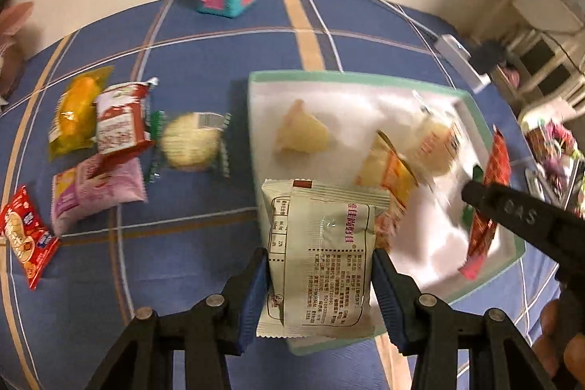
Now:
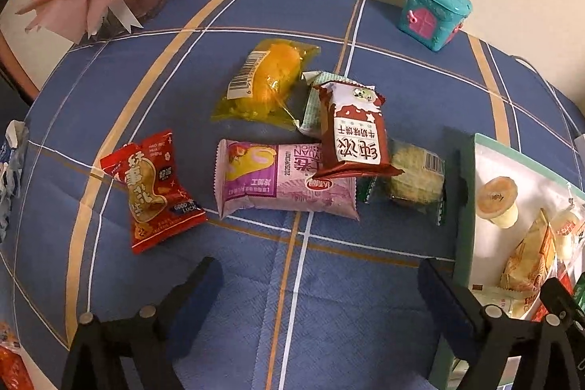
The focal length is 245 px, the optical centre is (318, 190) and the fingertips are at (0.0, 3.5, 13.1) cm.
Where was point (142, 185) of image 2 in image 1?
[14, 233]
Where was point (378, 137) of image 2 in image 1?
[134, 122]
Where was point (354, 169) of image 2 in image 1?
[115, 158]
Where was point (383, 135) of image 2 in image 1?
[137, 120]
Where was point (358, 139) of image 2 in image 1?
[116, 132]
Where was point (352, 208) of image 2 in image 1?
[134, 191]
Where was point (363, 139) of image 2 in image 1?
[120, 130]
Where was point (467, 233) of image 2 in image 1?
[253, 174]
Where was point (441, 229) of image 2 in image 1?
[237, 180]
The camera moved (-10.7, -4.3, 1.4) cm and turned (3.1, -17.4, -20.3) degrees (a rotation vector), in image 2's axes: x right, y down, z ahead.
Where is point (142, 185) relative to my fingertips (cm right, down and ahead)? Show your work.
Same point in image 1: (14, 233)
Lens distortion: too large to triangulate
Depth by eye: about 14.0 cm
Right of the camera: about -12.4 cm
Down from the camera: about -0.4 cm
From the fingertips = (right, down, depth) - fingertips = (-12.4, -0.4, 14.0) - (0.0, 3.5, 13.1) = (-12.4, -3.9, 0.9) cm
Between the fingers? no
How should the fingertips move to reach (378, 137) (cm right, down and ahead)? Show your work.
Same point in image 1: (134, 122)
Lens distortion: too large to triangulate
Depth by eye: about 16.2 cm
Right of the camera: about 4.2 cm
Down from the camera: about -3.7 cm
From the fingertips = (right, down, depth) - fingertips = (4.2, -3.7, 16.2) - (0.0, 3.5, 13.1) = (4.2, -7.2, 3.1) cm
Between the fingers? no
